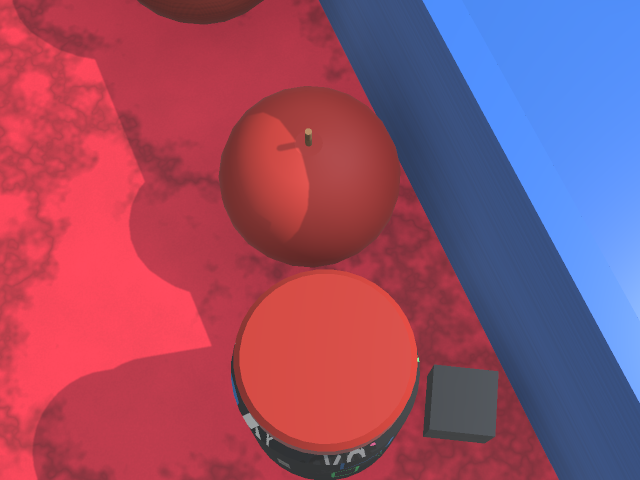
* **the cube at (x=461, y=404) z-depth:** 35 cm
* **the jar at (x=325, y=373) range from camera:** 29 cm
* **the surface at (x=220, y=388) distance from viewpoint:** 38 cm
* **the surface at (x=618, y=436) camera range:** 29 cm
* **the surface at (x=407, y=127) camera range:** 38 cm
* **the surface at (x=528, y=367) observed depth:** 35 cm
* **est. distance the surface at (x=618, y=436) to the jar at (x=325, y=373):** 9 cm
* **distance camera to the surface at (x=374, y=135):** 35 cm
